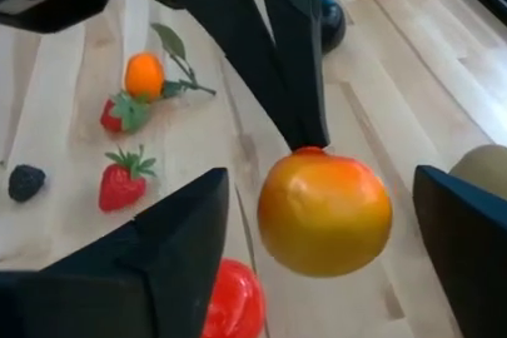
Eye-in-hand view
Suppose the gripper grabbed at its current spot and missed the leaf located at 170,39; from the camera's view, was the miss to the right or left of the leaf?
right
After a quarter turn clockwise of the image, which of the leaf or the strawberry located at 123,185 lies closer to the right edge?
the leaf
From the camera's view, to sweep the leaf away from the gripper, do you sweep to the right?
no
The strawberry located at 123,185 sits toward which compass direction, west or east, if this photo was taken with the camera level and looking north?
west
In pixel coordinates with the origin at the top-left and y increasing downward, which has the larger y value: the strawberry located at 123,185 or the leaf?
the strawberry
